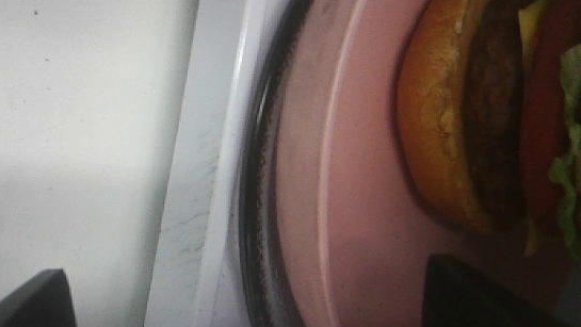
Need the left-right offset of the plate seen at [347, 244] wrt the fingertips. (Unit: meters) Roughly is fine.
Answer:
right 0.04 m
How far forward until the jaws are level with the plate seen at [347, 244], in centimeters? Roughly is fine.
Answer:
7 cm
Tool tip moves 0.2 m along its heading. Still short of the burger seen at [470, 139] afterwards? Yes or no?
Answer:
no
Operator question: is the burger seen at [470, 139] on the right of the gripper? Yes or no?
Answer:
yes
